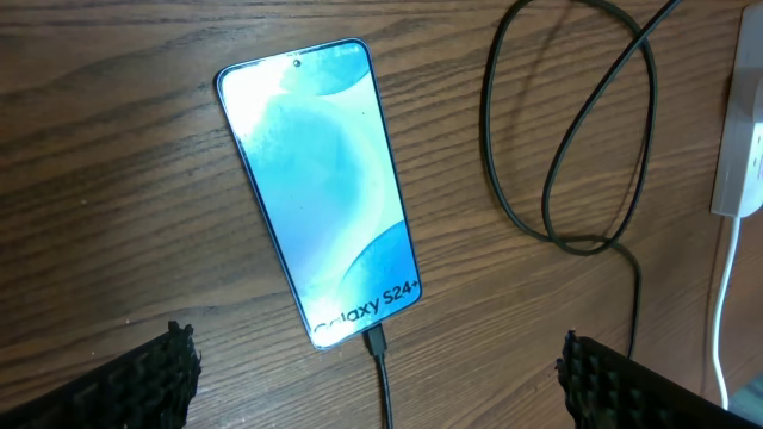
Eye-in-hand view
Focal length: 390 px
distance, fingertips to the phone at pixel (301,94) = 13.2 cm.
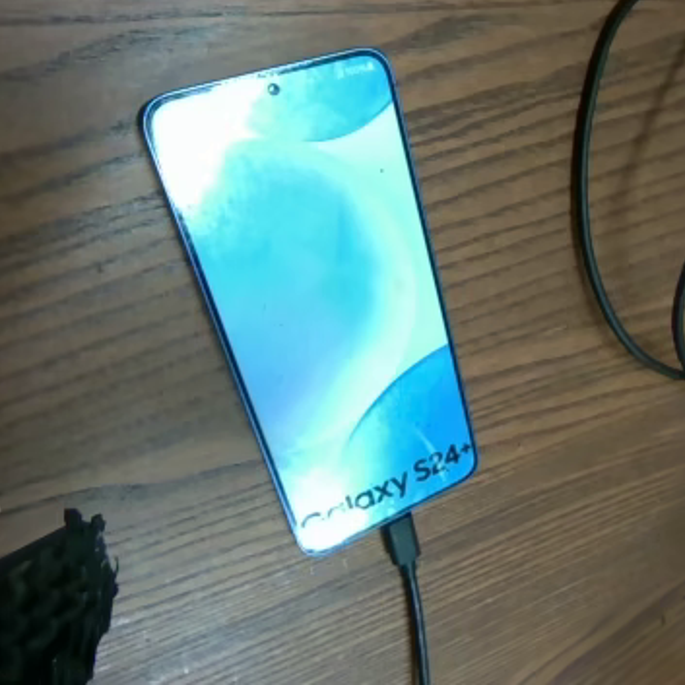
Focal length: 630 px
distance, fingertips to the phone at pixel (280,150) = 13.0 cm.
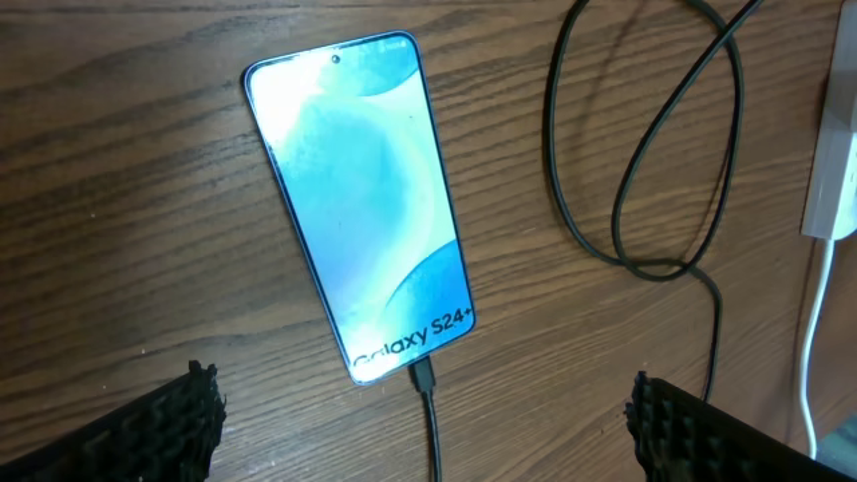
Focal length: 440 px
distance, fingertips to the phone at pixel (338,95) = 13.2 cm.
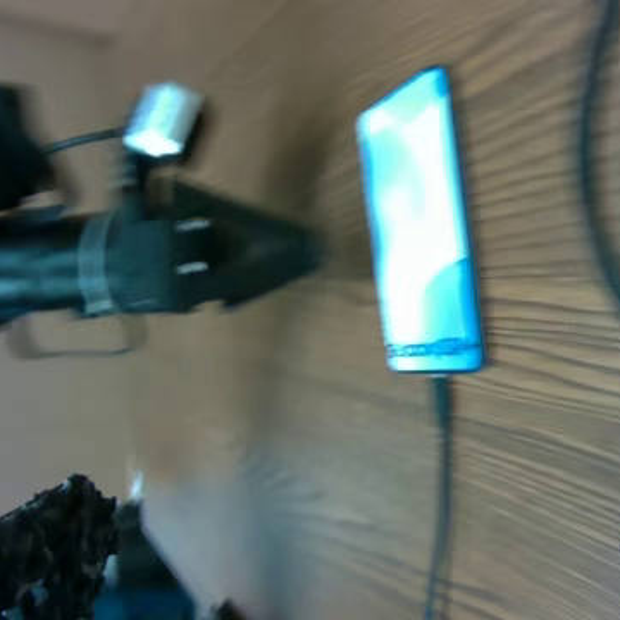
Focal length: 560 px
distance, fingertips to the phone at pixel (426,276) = 21.3 cm.
